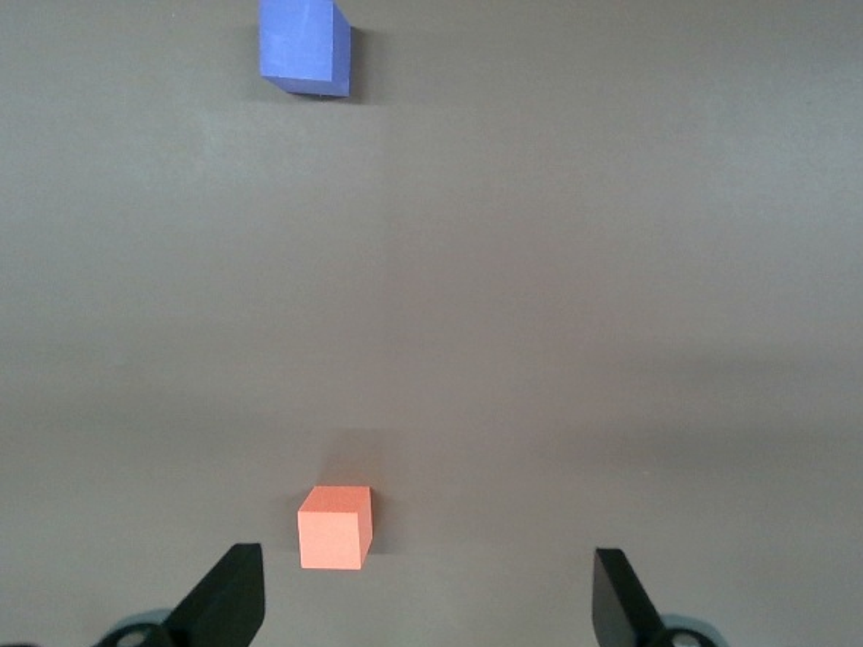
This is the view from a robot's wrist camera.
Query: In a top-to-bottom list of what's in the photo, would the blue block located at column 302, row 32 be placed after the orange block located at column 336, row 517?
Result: No.
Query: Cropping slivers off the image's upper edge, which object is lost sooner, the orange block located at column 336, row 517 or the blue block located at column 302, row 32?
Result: The blue block.
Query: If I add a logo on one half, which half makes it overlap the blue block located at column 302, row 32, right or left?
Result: Left.
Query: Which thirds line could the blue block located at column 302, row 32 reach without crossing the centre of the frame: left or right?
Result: Left.
